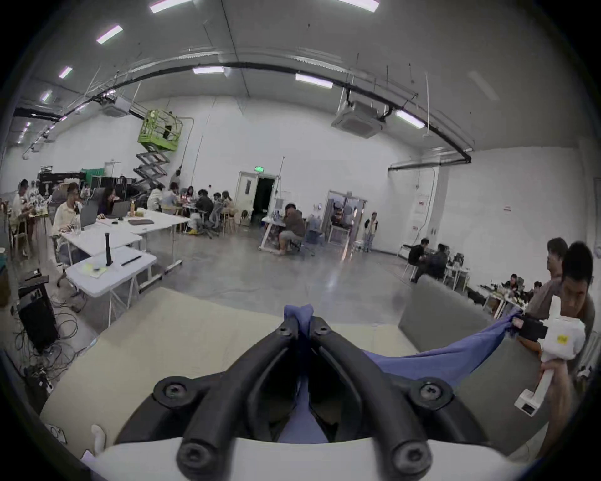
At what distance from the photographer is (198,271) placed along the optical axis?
8.002ft

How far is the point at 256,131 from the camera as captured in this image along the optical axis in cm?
587.7

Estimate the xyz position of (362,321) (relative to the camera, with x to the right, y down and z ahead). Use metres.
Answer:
(0.839, 1.092, 2.179)

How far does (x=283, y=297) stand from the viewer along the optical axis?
238.8 cm

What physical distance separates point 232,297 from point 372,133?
13.786ft

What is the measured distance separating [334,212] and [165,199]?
5.86 m

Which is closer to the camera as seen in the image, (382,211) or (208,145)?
(208,145)

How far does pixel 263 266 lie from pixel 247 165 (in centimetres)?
457.5

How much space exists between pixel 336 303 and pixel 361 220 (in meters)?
5.28

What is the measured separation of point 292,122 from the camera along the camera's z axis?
5943 millimetres

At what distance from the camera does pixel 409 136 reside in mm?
5678

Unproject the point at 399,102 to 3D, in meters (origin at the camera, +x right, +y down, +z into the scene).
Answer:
(2.877, -4.034, 3.618)

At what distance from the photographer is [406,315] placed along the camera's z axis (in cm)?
119.2

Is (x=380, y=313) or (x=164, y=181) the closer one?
(x=380, y=313)

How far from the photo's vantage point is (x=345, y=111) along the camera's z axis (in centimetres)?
283.8

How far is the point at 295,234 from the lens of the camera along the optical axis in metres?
4.06

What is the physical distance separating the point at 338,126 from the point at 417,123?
3.51 metres

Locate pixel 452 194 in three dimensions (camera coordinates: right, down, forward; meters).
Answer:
(6.270, -1.937, 5.451)

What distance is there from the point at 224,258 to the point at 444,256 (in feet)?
16.45

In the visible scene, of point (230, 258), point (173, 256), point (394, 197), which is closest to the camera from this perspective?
point (173, 256)

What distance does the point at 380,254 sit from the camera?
725.7cm

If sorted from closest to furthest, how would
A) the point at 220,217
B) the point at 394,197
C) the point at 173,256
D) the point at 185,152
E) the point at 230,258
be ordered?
the point at 173,256 < the point at 230,258 < the point at 220,217 < the point at 185,152 < the point at 394,197

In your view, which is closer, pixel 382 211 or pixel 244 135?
pixel 244 135
